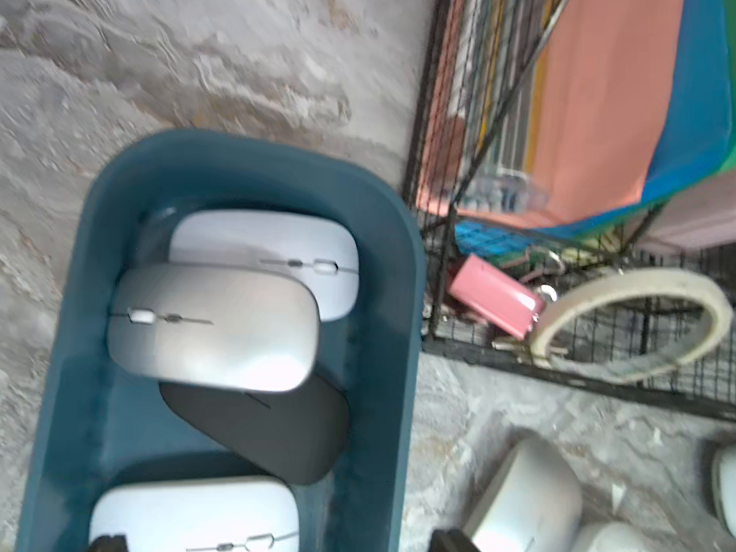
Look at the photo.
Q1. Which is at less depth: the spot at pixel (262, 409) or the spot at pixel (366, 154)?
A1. the spot at pixel (262, 409)

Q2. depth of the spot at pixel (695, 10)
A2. 234 millimeters

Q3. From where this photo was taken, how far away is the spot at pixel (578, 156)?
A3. 268 millimeters

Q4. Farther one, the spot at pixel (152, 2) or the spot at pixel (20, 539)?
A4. the spot at pixel (152, 2)

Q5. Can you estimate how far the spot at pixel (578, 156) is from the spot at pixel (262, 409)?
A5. 211 millimeters

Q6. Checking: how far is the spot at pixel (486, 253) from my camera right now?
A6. 281 millimeters

